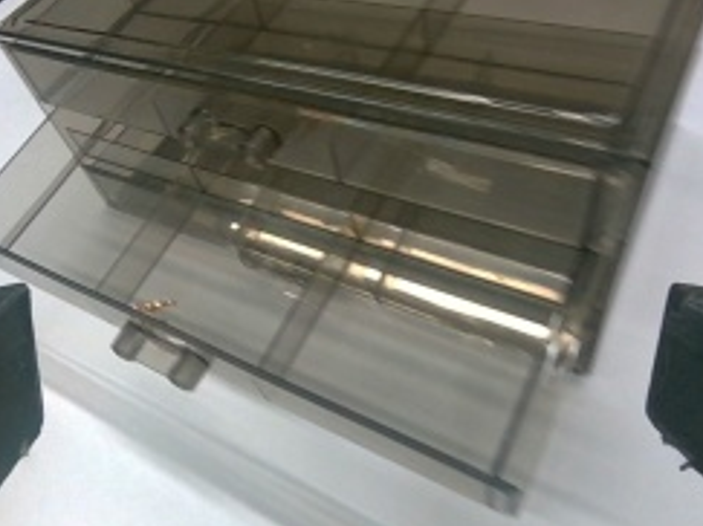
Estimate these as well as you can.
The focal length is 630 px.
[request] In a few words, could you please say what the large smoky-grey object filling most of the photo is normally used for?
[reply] Storing small items
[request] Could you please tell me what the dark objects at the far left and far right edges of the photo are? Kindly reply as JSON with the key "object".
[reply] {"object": "gripper fingers"}
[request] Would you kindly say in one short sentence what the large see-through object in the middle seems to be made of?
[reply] It seems to be made of tinted transparent plastic.
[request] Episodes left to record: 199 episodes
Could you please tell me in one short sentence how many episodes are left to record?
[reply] There are 199 episodes left to record.
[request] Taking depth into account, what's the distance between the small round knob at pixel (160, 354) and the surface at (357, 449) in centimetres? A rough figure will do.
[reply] Around 8 centimeters, point to point.
